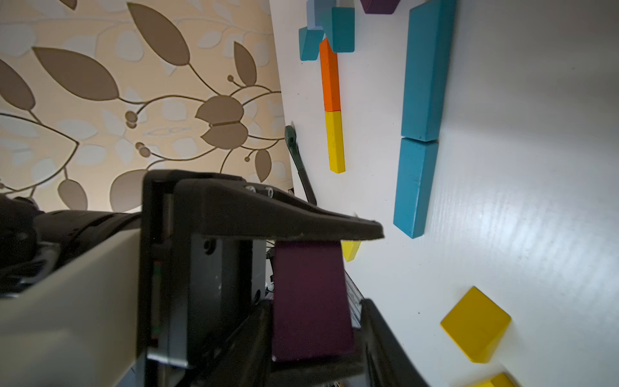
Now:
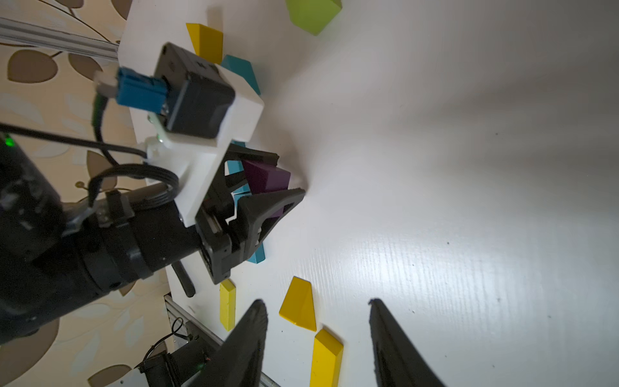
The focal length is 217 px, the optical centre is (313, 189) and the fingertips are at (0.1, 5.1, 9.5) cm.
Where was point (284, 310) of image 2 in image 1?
[449, 324]
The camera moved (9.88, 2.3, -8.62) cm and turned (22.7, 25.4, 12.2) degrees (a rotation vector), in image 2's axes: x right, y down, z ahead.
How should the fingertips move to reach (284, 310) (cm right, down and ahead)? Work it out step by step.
In image 1: (449, 324)
Lens distortion: small
With the camera's turn undone = (449, 324) rotated by (-22.7, -25.4, -12.2) degrees = (398, 404)
Shift in x = 398 − 284 = 114 px
Pixels from centre = 398 − 313 = 85 px
Depth = (focal length × move right − pixels from centre × move ahead) ÷ shift = (217 × 9.88 − 85 × (-8.62)) ÷ 114 = (2143.96 − (-732.7)) ÷ 114 = 2876.66 ÷ 114 = 25.2 cm
Right of the camera ≈ -3.4 cm
Down from the camera ≈ 13.1 cm
Offset = (right, down, depth) − fingertips = (-3.4, 13.1, 25.2) − (0.1, 5.1, 9.5) = (-3.5, 8.0, 15.7) cm
Is that point where the fingertips would close? no
